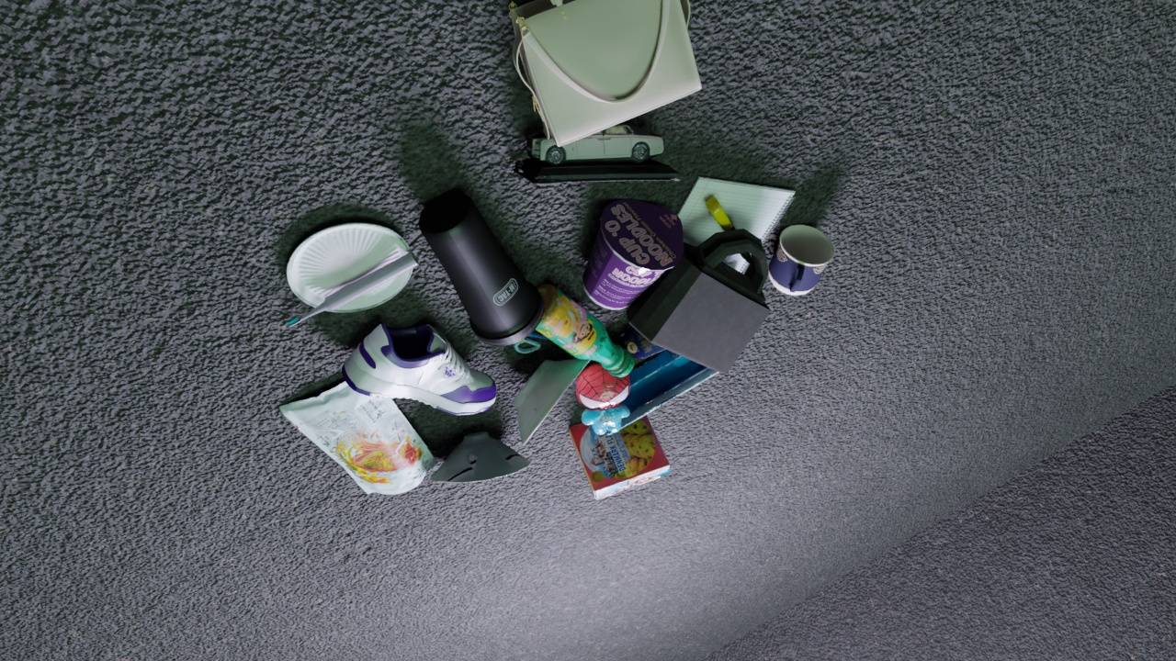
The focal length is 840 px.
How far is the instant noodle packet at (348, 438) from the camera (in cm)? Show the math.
Opposite edges: (322, 392), (420, 484)
Actual size ≈ 21.2 cm
Size in pixels = √((420 - 322)² + (484 - 392)²) = 134 px
Depth = focal length × actual size / size in pixels = 840 × 21.2 / 134 = 132.9 cm
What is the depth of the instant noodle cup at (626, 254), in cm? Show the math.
Opposite edges: (623, 198), (623, 309)
Actual size ≈ 15.5 cm
Size in pixels = 309 - 198 = 111 px
Depth = focal length × actual size / size in pixels = 840 × 15.5 / 111 = 117.3 cm
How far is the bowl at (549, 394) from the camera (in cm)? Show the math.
Opposite edges: (586, 360), (521, 442)
Actual size ≈ 16.5 cm
Size in pixels = √((586 - 521)² + (442 - 360)²) = 105 px
Depth = focal length × actual size / size in pixels = 840 × 16.5 / 105 = 132.0 cm
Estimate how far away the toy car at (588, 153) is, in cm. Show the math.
Opposite edges: (515, 170), (673, 168)
Actual size ≈ 19.2 cm
Size in pixels = √((673 - 515)² + (170 - 168)²) = 158 px
Depth = focal length × actual size / size in pixels = 840 × 19.2 / 158 = 102.1 cm
